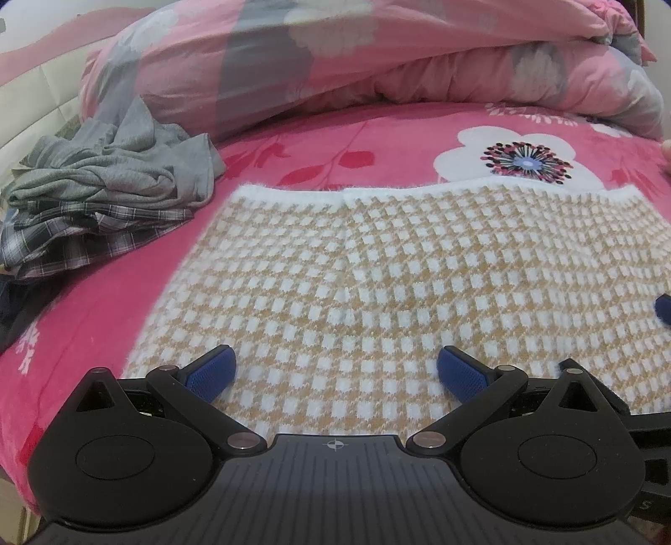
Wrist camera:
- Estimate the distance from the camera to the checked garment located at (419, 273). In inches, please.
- 6.6 in
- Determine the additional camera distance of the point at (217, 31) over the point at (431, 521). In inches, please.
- 11.6 in
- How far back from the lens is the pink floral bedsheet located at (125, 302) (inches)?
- 9.4 in
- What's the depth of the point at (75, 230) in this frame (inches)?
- 9.6 in
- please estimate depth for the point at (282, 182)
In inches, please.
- 14.3 in
